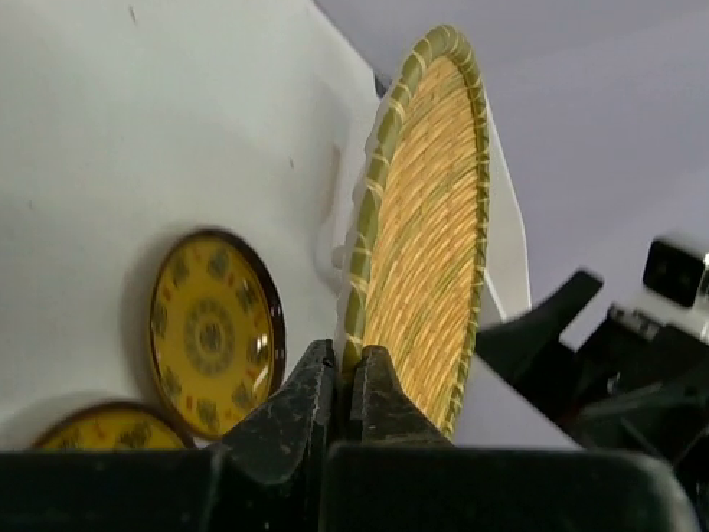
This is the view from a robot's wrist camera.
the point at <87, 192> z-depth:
32.7 cm
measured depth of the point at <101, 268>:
32.7 cm
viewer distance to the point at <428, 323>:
22.6 cm
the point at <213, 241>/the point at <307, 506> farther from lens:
The point at <213, 241>
